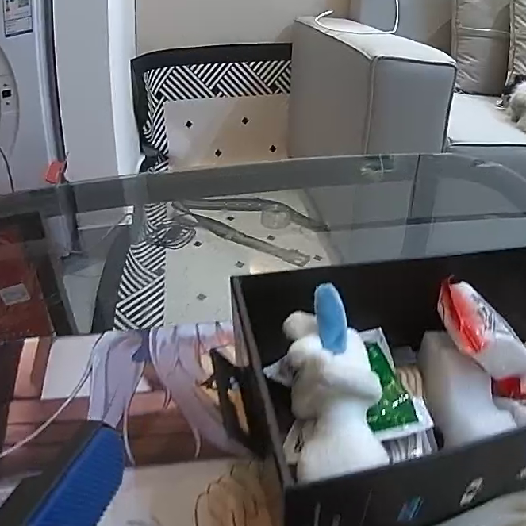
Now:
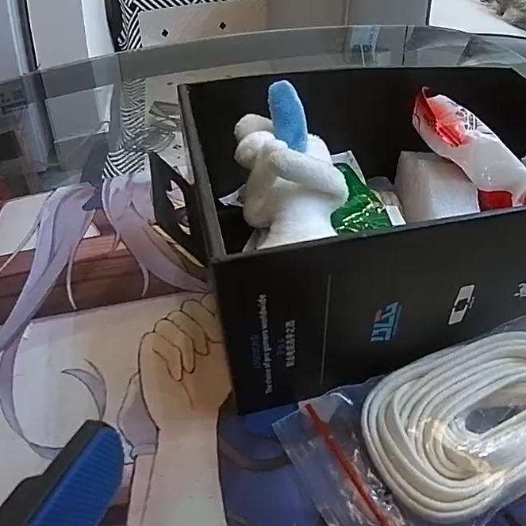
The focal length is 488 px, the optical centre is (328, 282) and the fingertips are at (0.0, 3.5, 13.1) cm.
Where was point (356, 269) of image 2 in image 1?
[391, 483]
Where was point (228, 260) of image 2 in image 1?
[296, 487]
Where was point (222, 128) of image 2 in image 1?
[271, 319]
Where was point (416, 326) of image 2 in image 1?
[434, 509]
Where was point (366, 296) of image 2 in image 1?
[396, 495]
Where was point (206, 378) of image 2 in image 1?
out of view
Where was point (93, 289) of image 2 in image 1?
[149, 445]
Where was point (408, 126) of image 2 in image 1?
[433, 312]
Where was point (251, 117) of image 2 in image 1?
[299, 316]
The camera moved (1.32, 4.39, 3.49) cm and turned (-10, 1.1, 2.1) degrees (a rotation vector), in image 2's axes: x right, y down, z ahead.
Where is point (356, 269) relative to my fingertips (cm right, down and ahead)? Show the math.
Same point in image 1: (391, 483)
Lens distortion: too large to triangulate
Depth by eye ~ 13.3 cm
Right of the camera = (x - centre x) * depth / focal length = (356 - 328) * 13.3 / 488 = 0.8 cm
Down from the camera = (y - centre y) * depth / focal length = (269 - 282) * 13.3 / 488 = -0.4 cm
From the fingertips = (right, down, depth) - fingertips = (0.8, -0.4, 13.3) - (0.0, 3.5, 13.1) = (0.8, -3.9, 0.2) cm
Would closing now pinch that exact spot? no
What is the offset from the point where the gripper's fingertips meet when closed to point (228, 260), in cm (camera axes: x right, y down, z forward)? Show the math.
Same point in image 1: (296, 487)
Lens distortion: too large to triangulate
Depth by eye ~ 11.6 cm
Right of the camera = (x - centre x) * depth / focal length = (228 - 328) * 11.6 / 488 = -2.4 cm
Down from the camera = (y - centre y) * depth / focal length = (260 - 282) * 11.6 / 488 = -0.5 cm
From the fingertips = (right, down, depth) - fingertips = (-2.4, -0.5, 11.6) - (0.0, 3.5, 13.1) = (-2.4, -4.0, -1.5) cm
Would closing now pinch that exact spot? no
